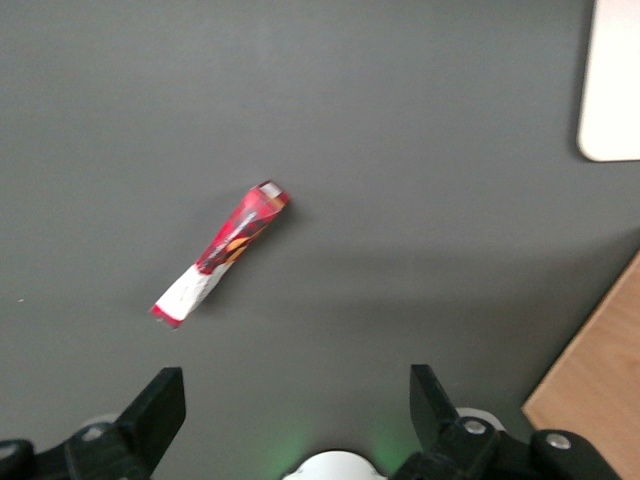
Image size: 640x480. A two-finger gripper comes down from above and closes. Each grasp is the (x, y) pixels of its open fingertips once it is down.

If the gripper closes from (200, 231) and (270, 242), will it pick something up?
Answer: Yes

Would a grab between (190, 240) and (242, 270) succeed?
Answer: Yes

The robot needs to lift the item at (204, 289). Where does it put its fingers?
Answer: [[196, 242], [235, 268]]

